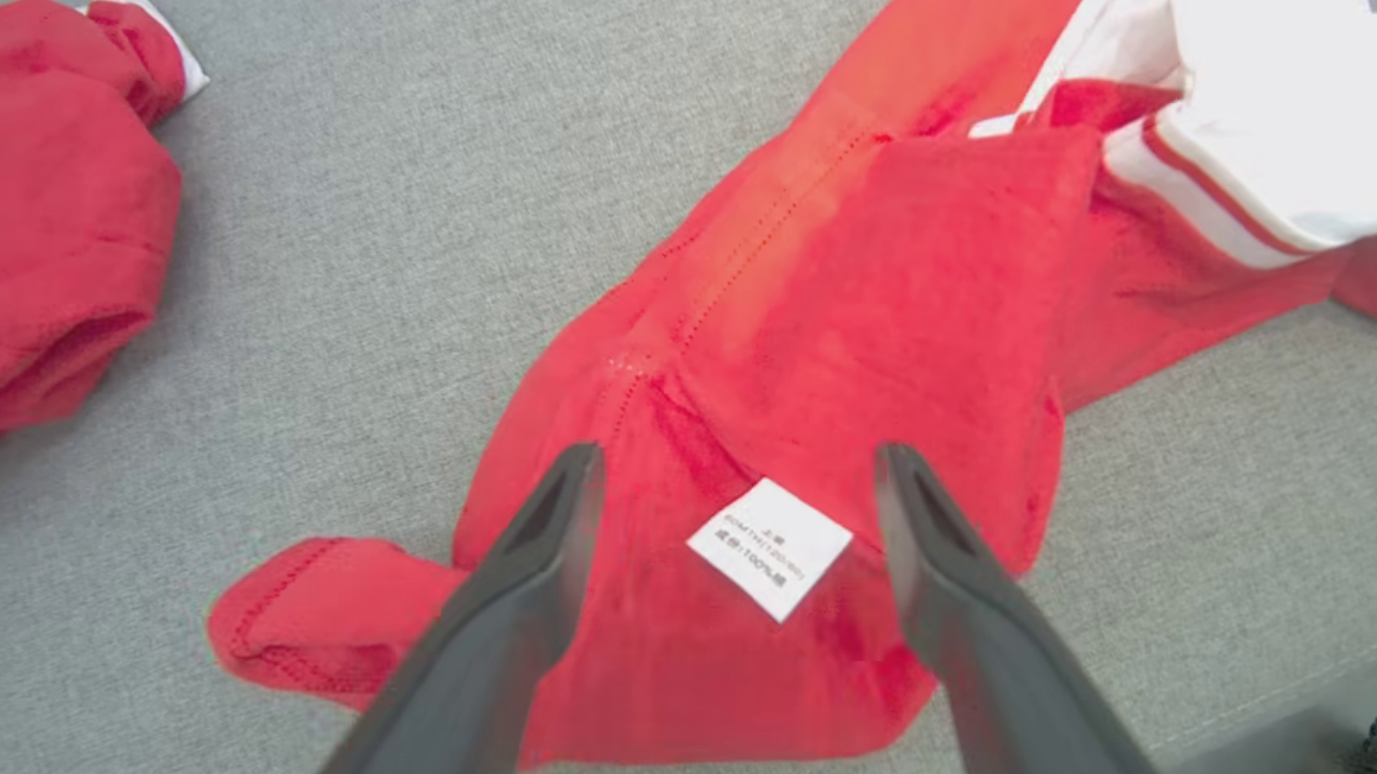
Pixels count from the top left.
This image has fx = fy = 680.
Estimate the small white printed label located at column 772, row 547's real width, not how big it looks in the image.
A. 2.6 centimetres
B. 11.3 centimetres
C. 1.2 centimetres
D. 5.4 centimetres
A.

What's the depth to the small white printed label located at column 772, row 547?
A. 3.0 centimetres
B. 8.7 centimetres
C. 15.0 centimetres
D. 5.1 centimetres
C.

